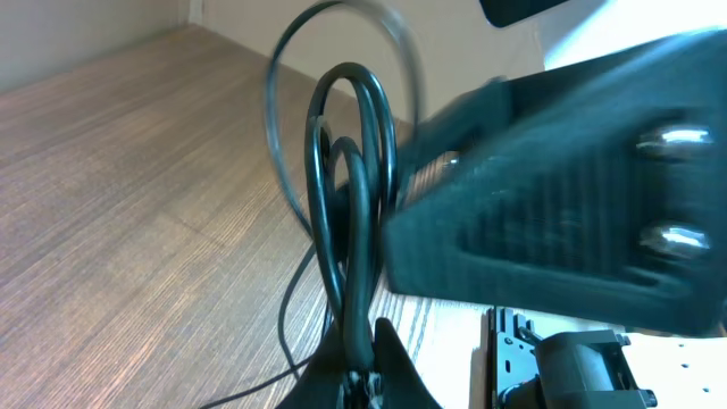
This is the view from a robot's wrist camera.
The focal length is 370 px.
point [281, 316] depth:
41 centimeters.
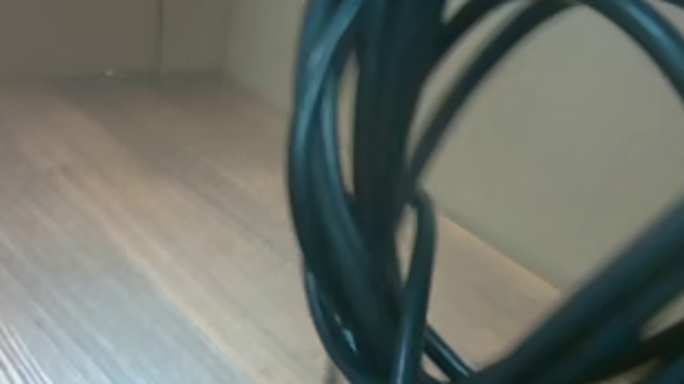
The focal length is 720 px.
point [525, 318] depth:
70 centimeters.
